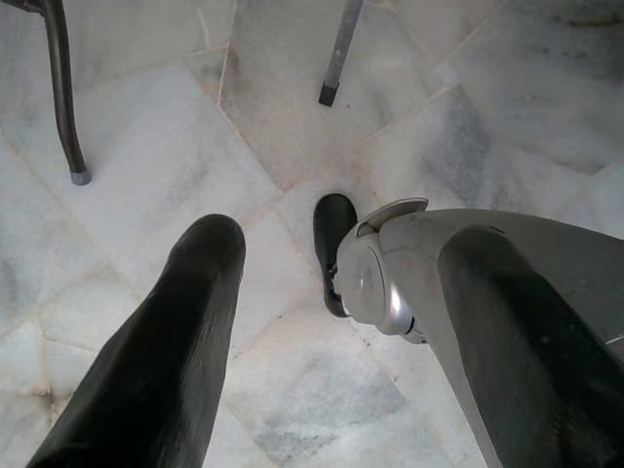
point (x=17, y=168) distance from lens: 55.9 cm
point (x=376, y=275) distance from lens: 27.9 cm
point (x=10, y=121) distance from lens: 55.1 cm
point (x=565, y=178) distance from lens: 60.8 cm
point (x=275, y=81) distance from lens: 57.1 cm
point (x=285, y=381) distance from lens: 61.2 cm
